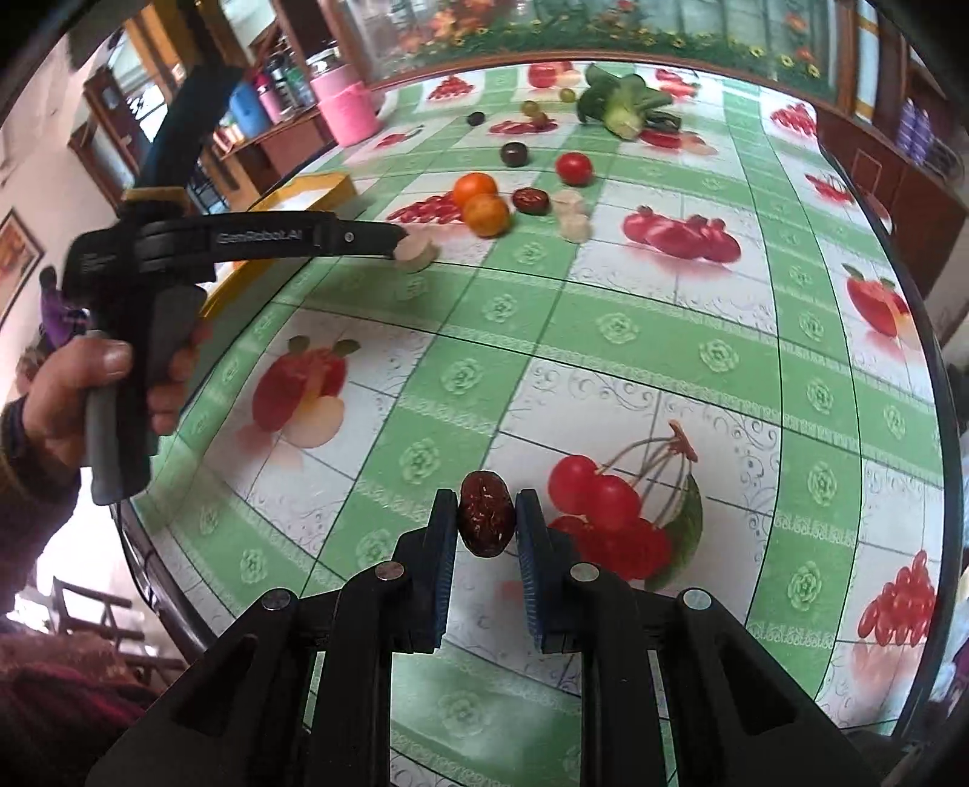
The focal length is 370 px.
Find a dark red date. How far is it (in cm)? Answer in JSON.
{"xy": [485, 513], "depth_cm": 11.7}
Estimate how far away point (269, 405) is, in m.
0.218
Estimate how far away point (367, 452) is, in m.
0.184
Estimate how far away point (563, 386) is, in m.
0.176
